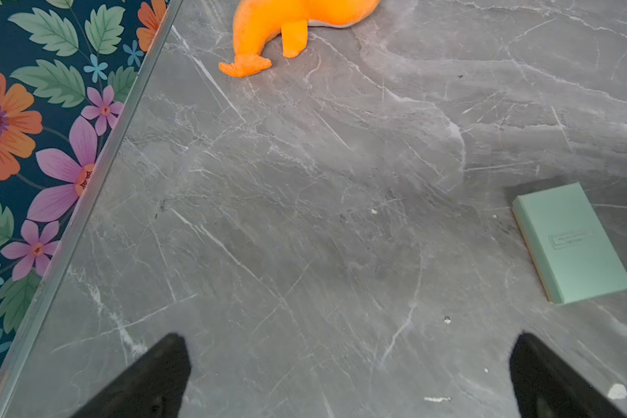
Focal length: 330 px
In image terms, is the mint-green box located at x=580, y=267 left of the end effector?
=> No.
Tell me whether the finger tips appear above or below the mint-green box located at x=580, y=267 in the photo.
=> Below.
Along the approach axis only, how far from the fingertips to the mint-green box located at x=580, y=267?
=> Approx. 0.129 metres.
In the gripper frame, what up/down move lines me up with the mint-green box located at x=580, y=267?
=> Down: 0.094 metres.
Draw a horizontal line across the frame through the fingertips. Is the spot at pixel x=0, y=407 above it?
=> No.
